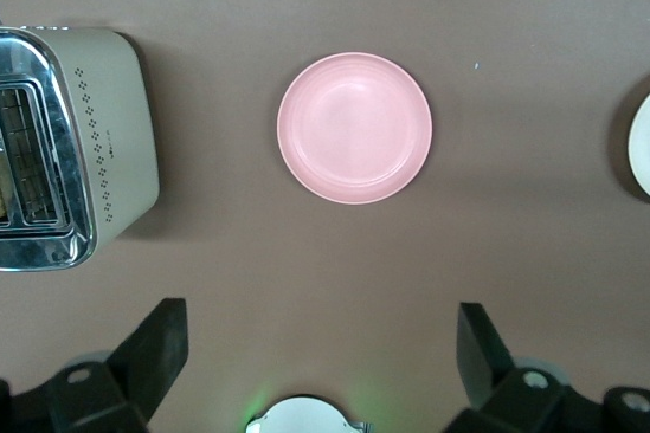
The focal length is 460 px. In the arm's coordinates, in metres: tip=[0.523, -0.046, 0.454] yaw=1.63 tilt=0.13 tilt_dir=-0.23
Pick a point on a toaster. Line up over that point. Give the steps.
Toaster: at (57, 92)
Where the gripper would land: (356, 127)
Gap right in the picture ≈ -0.280 m
Gap up in the picture ≈ 0.066 m
Picture right, in the arm's axes = (cos(yaw), sin(yaw)) = (cos(1.63), sin(1.63)) = (-0.059, 0.998)
Picture up, in the arm's axes = (-sin(yaw), cos(yaw)) = (-0.998, -0.059)
Move = gap right × picture right + gap up × picture up = -0.280 × (-0.059, 0.998) + 0.066 × (-0.998, -0.059) = (-0.049, -0.283) m
Target = tip + move = (0.523, -0.046) + (-0.049, -0.283) = (0.474, -0.329) m
Distance to move = √((-0.049)² + (-0.283)²) = 0.287 m
Lined up already (within 0.02 m)? 0.287 ≥ 0.02, so no
